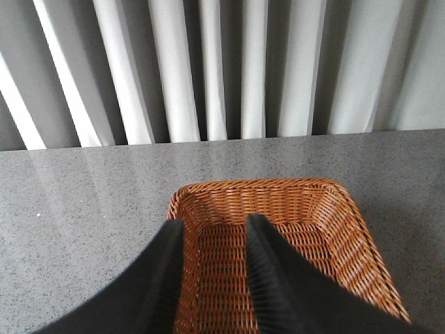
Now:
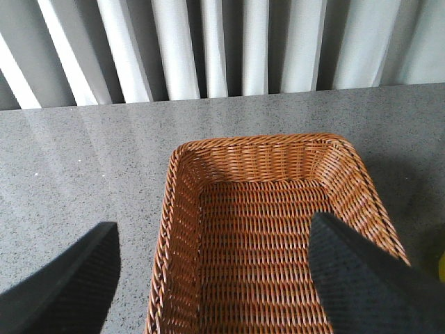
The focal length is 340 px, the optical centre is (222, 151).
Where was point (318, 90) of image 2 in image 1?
[313, 134]
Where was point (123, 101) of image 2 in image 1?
[126, 143]
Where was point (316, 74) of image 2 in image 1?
[312, 120]
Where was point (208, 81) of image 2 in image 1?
[208, 125]
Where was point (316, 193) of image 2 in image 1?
[313, 236]
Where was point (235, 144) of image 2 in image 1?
[234, 187]
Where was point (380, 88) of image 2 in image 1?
[373, 133]
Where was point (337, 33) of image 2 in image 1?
[330, 82]
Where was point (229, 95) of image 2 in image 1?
[228, 138]
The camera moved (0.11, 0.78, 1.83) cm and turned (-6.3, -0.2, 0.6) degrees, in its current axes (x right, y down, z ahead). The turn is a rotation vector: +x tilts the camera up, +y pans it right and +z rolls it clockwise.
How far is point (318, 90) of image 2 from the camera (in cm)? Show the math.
Same point in image 1: (313, 134)
Lens distortion: small
Without the rotation = (313, 134) rotated by (6.3, 0.2, -0.6) degrees = (315, 95)
Disparity in y = 95 - 90 = 5 px, too small to triangulate
Depth: about 70.7 cm
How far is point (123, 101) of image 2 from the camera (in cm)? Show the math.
Same point in image 1: (126, 143)
Lens distortion: small
Without the rotation = (126, 143) rotated by (6.3, 0.2, -0.6) degrees = (126, 106)
Disparity in y = 106 - 101 = 5 px, too small to triangulate
Depth: about 70.7 cm
